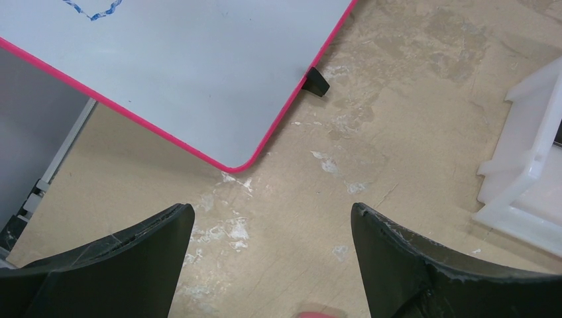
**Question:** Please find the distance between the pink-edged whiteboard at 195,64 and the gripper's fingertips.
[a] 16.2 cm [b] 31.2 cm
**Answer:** a

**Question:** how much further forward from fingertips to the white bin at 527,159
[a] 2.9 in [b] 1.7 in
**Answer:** a

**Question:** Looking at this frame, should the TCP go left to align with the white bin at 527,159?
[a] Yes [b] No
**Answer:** b

